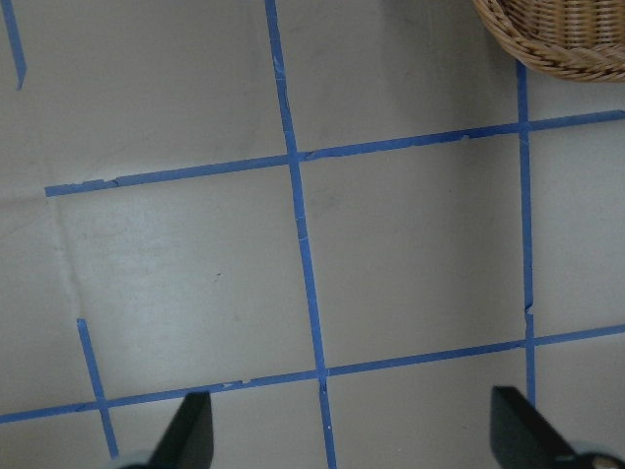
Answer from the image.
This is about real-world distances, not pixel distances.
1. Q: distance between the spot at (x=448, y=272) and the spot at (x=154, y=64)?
363 mm
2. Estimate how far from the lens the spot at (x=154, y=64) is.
435 mm
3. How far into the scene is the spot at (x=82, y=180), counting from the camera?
455 mm
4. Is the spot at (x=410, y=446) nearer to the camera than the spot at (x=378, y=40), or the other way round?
The spot at (x=378, y=40)
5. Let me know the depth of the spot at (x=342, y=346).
505 mm
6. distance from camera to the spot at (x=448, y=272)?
492 mm
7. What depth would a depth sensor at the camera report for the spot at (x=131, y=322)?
489 mm
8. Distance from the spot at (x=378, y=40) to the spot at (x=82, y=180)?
320 mm
